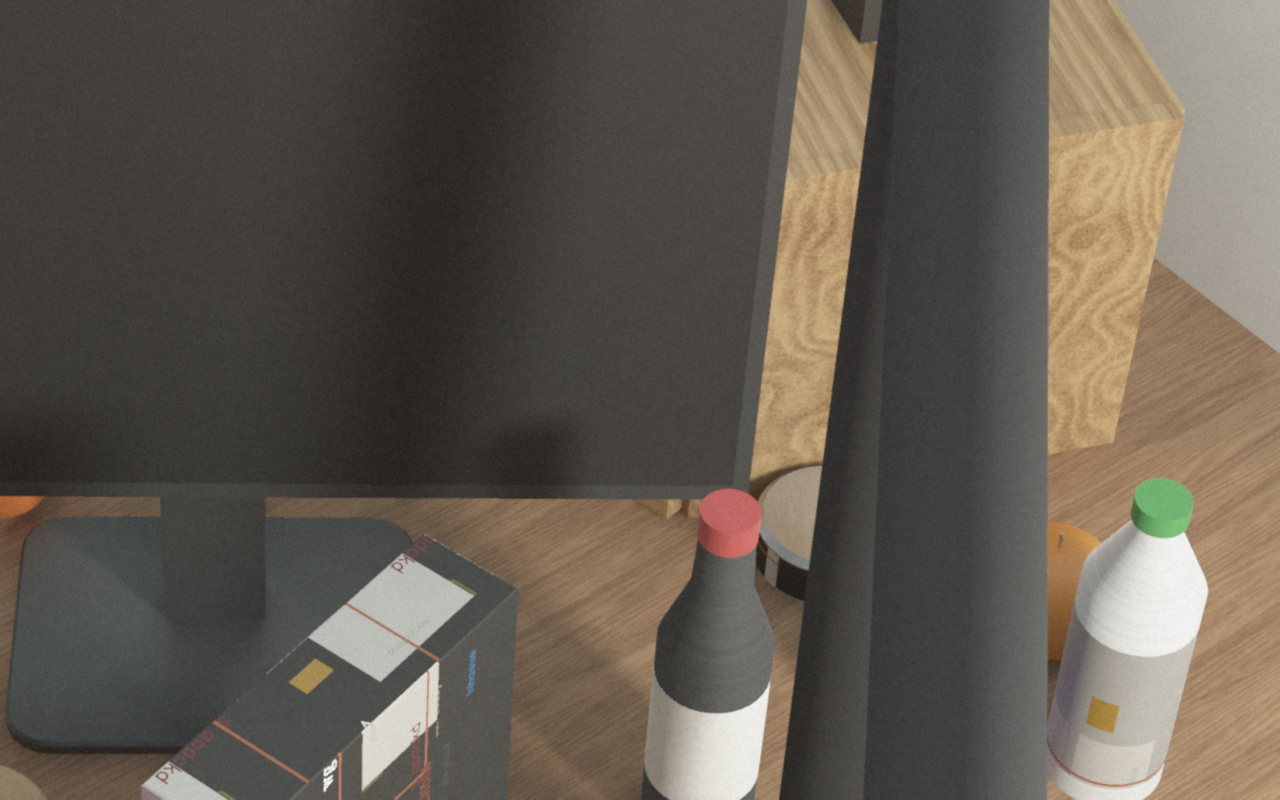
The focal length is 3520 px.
<question>camera to the monitor at column 355, row 303 distance pls
Round it. Tell me briefly.</question>
<answer>6 feet from the camera.</answer>
<question>Compute the norm of the vector from the bottle at column 1127, row 652 to the point at column 93, row 743. Round it. Answer in a sentence.</question>
<answer>It comes to 2 feet.</answer>
<question>Estimate depth: the bottle at column 1127, row 652. Round it. Tell me briefly.</question>
<answer>About 6 feet.</answer>
<question>Find the depth of the point at column 958, row 525. Round it. Answer in a sentence.</question>
<answer>I'd say 3 feet.</answer>
<question>I'm wondering how far the point at column 958, row 525 is from the point at column 298, row 99. Round it. Tell me briefly.</question>
<answer>Around 2 feet.</answer>
<question>Please report the distance between the lens and the point at column 1122, row 386. Round it. Tell me briefly.</question>
<answer>Close to 7 feet.</answer>
<question>Report the point-to-point distance between the point at column 1122, row 386 and the point at column 977, row 668. Round it. Tell me briefly.</question>
<answer>3 feet</answer>
